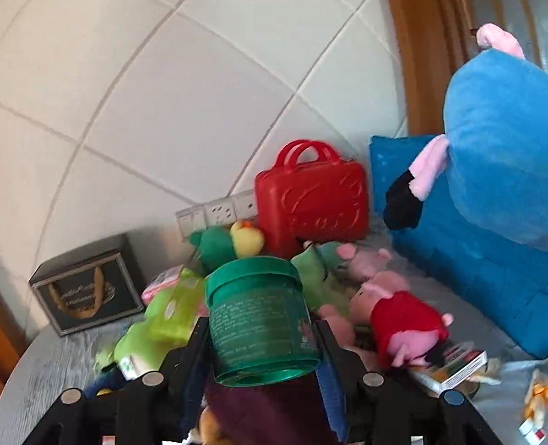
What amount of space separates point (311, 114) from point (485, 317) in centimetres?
73.1

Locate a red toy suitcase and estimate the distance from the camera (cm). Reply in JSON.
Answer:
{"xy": [311, 200], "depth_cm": 71.2}

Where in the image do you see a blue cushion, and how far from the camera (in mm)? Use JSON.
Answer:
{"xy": [467, 246], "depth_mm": 426}

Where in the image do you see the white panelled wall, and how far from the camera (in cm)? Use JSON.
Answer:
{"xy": [150, 91], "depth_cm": 61.0}

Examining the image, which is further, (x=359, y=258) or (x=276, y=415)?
(x=359, y=258)

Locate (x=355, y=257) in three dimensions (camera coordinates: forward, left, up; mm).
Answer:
(585, -175, -73)

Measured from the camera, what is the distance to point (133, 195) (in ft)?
2.18

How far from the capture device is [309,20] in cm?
73.2

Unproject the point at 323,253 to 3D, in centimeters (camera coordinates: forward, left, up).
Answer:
(63.7, -11.5, -7.1)

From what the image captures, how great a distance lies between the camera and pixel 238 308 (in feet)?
0.36

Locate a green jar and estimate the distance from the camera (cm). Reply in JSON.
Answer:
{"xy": [261, 320], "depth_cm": 10.6}

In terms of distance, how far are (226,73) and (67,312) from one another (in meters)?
0.74

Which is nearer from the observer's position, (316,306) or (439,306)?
(316,306)

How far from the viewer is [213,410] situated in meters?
0.25

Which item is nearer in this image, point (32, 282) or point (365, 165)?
point (32, 282)

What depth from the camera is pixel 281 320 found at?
0.11 metres

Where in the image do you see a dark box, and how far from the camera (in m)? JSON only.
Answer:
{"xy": [87, 288], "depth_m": 0.546}

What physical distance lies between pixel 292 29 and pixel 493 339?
949mm

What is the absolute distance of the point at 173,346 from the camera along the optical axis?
37.3cm

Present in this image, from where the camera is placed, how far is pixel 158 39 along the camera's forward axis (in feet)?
1.88

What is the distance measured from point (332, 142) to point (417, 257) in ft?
1.57

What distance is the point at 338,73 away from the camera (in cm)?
83.4

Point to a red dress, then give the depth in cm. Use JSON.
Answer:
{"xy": [402, 320], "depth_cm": 35.3}
